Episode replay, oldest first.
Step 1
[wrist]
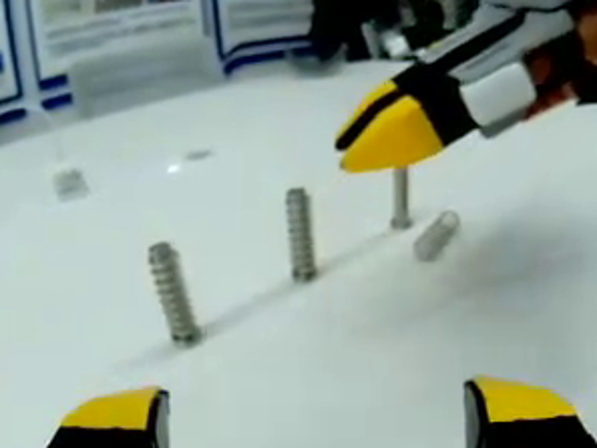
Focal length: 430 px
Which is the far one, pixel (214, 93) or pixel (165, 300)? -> pixel (214, 93)
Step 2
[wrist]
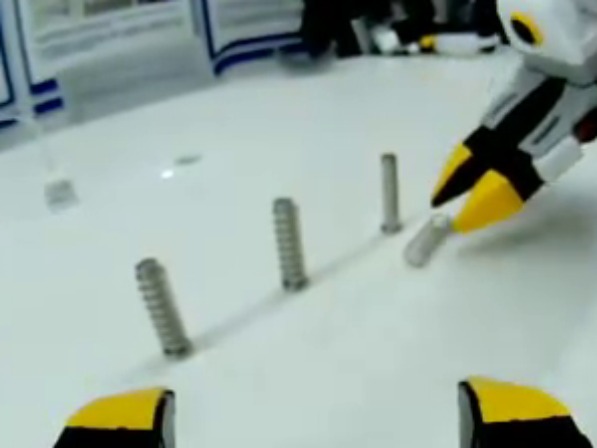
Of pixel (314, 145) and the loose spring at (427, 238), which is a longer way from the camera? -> pixel (314, 145)
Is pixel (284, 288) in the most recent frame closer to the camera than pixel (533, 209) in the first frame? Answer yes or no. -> yes
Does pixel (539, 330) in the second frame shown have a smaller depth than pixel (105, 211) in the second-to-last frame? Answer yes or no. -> yes
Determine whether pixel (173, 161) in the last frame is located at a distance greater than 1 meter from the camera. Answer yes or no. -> no
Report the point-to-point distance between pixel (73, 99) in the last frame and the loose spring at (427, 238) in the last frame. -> 0.977 meters
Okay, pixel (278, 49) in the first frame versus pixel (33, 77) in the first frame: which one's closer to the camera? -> pixel (33, 77) in the first frame
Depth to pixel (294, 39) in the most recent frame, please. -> 2.519 meters
